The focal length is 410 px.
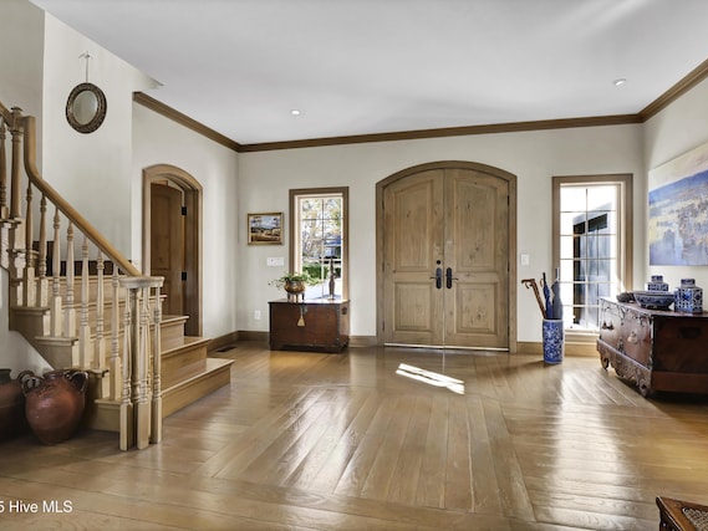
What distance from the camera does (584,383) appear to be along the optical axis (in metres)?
3.90

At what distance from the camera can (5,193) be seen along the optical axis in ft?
9.19

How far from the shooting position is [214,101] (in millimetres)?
4473

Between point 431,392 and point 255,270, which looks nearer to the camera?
point 431,392

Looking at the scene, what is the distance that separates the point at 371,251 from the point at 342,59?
2.68 metres

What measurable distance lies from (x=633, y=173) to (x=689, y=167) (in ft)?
3.65

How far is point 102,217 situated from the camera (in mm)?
4094

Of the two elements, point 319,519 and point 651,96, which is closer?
point 319,519

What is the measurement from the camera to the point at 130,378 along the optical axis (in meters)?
2.59

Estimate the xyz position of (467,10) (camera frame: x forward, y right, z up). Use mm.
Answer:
(2839, 784, 1766)

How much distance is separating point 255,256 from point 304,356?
1.81m

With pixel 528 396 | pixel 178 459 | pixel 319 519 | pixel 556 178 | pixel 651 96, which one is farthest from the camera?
pixel 556 178

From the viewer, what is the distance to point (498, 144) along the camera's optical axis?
5278mm

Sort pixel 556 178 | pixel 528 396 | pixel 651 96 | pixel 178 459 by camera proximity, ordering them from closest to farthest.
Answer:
pixel 178 459
pixel 528 396
pixel 651 96
pixel 556 178

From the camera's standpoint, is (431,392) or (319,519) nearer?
(319,519)

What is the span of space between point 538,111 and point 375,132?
2.01 metres

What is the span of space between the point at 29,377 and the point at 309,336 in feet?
10.0

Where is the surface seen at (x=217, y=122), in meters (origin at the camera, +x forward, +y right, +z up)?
(5.15, -1.71, 1.79)

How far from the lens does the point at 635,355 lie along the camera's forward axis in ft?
11.9

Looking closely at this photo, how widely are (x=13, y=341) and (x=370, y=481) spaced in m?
2.58

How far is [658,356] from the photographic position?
3361 millimetres

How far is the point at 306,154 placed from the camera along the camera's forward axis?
5923 millimetres

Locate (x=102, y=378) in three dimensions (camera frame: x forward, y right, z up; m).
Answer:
(2.75, -1.67, -0.75)
